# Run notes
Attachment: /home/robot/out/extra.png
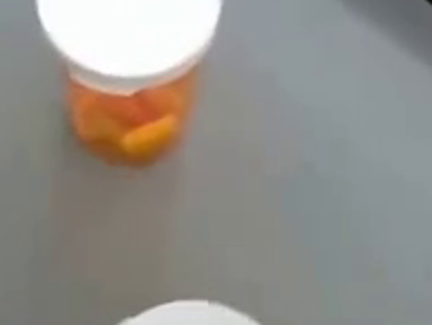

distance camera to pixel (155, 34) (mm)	169
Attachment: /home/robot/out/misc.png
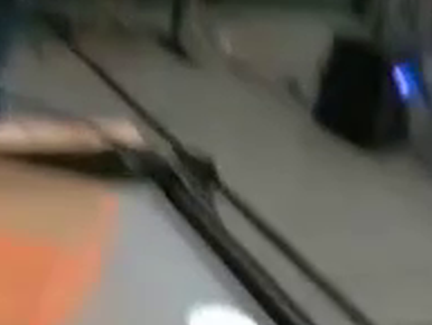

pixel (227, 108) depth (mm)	3497
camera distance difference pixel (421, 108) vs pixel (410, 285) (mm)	1170
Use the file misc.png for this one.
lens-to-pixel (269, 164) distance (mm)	2931
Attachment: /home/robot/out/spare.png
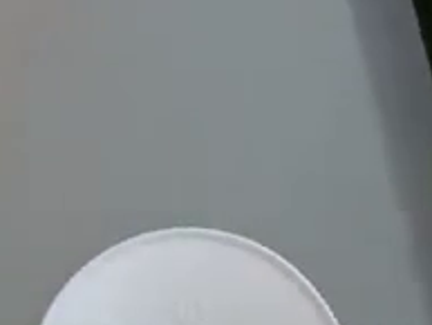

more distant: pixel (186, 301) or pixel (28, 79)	pixel (28, 79)
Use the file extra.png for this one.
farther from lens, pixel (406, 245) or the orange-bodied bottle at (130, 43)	pixel (406, 245)
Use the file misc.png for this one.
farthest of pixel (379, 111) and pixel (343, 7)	pixel (343, 7)
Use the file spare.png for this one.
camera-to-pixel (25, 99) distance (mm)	189
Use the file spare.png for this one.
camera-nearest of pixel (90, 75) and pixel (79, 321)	pixel (79, 321)
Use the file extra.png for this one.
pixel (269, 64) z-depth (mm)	218
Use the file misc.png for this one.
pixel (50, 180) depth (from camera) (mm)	599
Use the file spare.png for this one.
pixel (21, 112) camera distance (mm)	188
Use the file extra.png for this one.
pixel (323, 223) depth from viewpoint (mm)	201
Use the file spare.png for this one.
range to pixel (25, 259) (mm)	174
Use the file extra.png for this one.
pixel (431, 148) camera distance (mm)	209
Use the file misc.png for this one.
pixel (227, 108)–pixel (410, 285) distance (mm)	1497
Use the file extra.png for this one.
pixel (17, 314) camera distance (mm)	197
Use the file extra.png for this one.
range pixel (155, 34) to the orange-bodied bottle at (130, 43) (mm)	6
